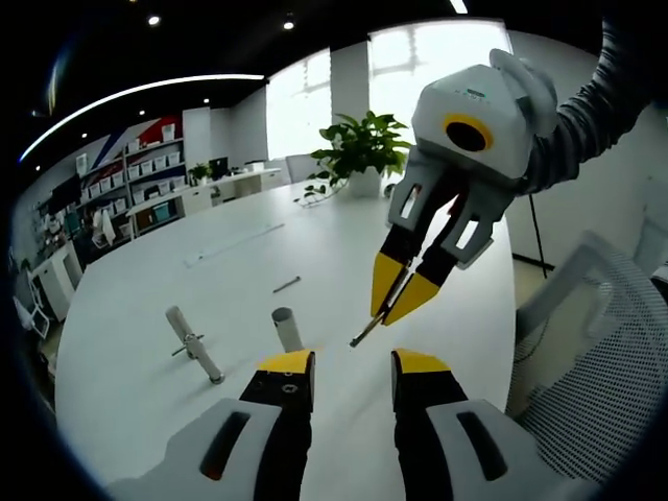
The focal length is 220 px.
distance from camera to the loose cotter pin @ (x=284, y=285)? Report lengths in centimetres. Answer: About 33.3 cm from the camera.
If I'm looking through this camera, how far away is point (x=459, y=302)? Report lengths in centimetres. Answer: 27.8 cm from the camera.
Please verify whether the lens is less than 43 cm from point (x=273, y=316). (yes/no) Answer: Yes
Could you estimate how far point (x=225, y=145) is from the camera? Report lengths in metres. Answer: Close to 4.303 m.
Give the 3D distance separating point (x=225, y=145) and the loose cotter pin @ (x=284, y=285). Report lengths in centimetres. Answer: Somewhere around 559.8 cm.
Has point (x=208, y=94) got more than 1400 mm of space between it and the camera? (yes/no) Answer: Yes
